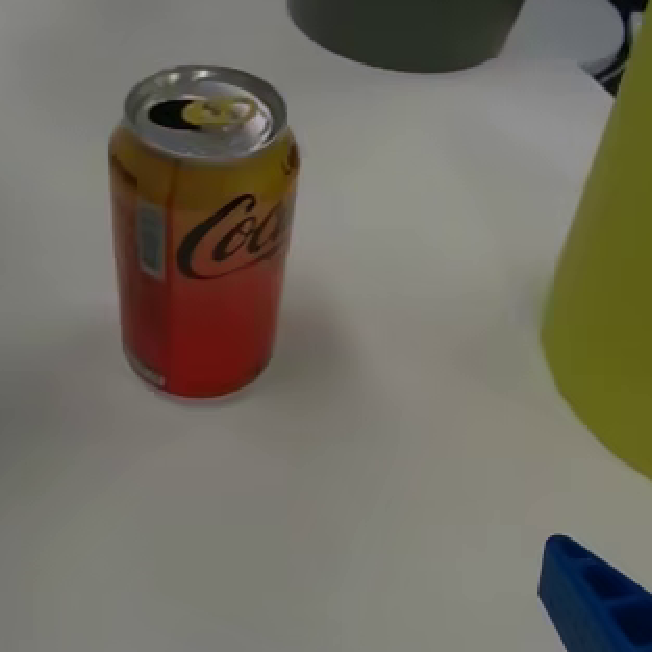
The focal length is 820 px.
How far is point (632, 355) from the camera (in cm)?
31.5
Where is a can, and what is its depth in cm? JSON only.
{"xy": [203, 188], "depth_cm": 25.7}
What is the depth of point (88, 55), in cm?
51.8
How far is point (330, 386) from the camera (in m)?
0.354
